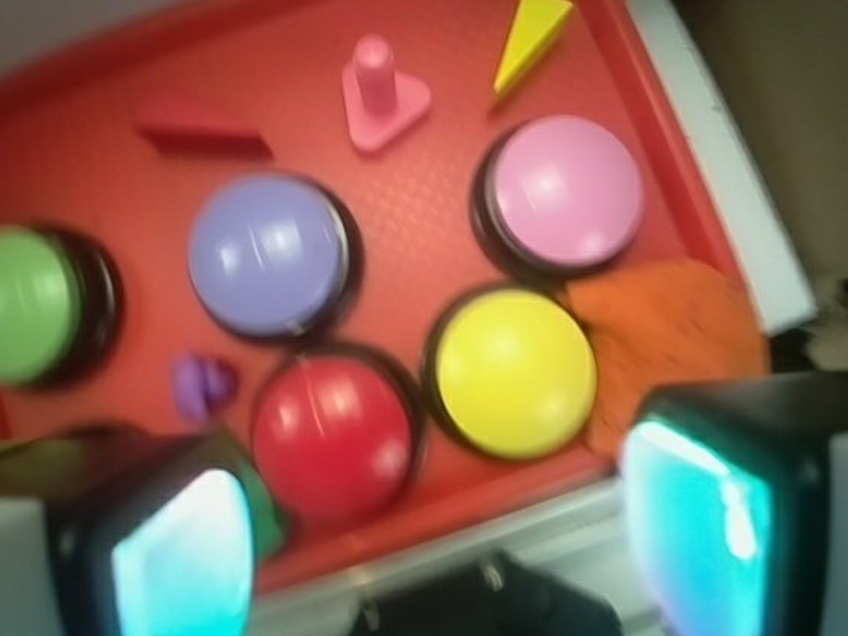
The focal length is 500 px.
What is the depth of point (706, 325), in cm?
27.4
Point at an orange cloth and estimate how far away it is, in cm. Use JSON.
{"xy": [665, 322], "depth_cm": 27.3}
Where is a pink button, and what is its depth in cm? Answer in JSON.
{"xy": [566, 178], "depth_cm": 26.8}
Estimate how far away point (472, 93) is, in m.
0.316
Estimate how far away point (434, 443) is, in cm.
28.6
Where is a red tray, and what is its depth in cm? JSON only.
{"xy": [260, 49], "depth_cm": 31.7}
